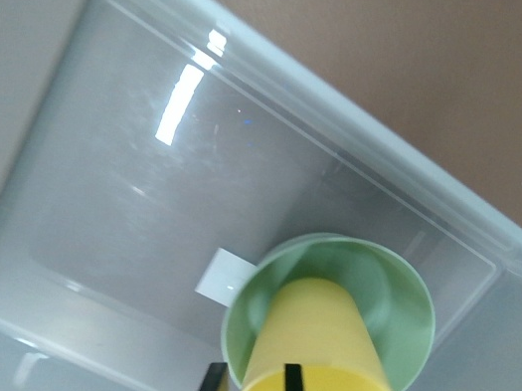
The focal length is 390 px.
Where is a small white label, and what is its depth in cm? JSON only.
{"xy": [222, 278], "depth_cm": 23.9}
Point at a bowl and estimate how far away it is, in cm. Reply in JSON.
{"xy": [401, 305], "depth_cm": 24.5}
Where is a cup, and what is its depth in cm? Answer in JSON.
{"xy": [316, 345], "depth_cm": 17.3}
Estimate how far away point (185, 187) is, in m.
0.22
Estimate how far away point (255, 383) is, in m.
0.17
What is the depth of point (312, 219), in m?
0.23
